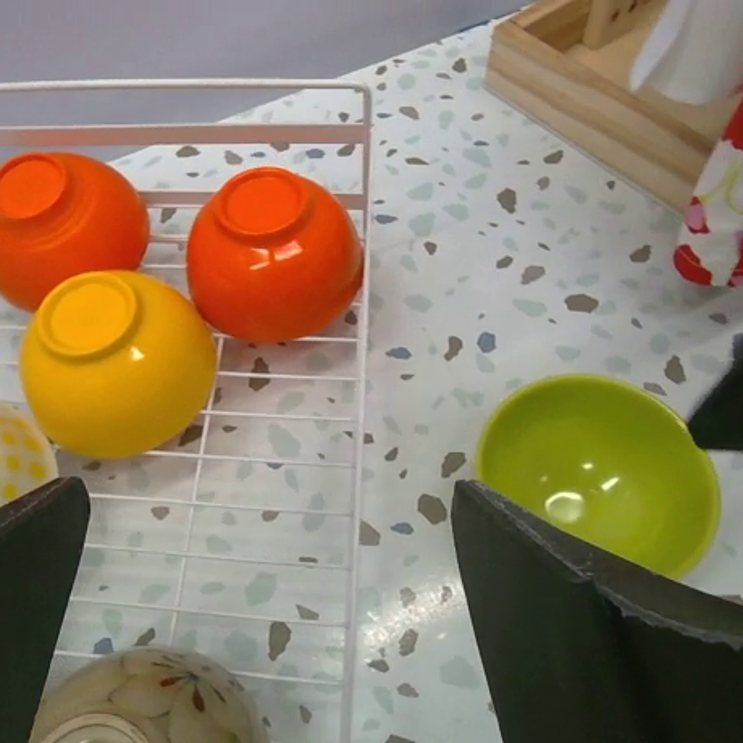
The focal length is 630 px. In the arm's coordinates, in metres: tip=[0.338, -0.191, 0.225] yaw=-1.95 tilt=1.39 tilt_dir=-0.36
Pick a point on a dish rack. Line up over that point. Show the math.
Dish rack: pixel (222, 545)
Where the gripper would land: (329, 647)
Gap right in the picture ≈ -0.060 m
Gap up in the picture ≈ 0.056 m
Picture right, in the arm's axes = (cos(yaw), sin(yaw)) = (cos(-1.95), sin(-1.95)) = (-0.370, -0.929)
Picture up, in the arm's axes = (-sin(yaw), cos(yaw)) = (0.929, -0.370)
Move = gap right · picture right + gap up · picture up = -0.060 · (-0.370, -0.929) + 0.056 · (0.929, -0.370) = (0.074, 0.035) m
Goal = tip + move = (0.338, -0.191) + (0.074, 0.035) = (0.412, -0.156) m
Distance to move = √(0.074² + 0.035²) = 0.082 m
Lined up to begin with (within 0.02 m)? 0.082 ≥ 0.02, so no
